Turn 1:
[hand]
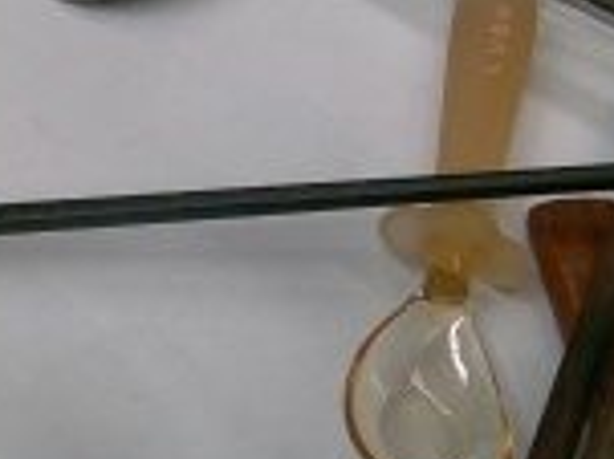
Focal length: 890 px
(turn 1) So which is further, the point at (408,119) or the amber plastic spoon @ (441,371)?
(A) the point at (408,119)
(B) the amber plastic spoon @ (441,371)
A
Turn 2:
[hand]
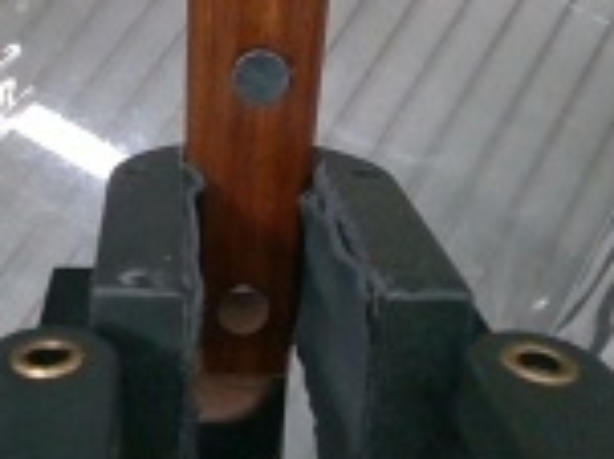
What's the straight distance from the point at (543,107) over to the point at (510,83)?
0.9 cm
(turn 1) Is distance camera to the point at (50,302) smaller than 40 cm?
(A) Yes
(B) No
A
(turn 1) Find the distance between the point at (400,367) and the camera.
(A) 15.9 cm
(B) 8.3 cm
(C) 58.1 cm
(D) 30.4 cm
A
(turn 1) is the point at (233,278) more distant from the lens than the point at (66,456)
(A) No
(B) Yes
B
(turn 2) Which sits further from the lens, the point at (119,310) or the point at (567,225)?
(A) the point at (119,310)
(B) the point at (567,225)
B
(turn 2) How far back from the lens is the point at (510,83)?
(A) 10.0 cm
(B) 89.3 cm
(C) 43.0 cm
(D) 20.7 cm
D
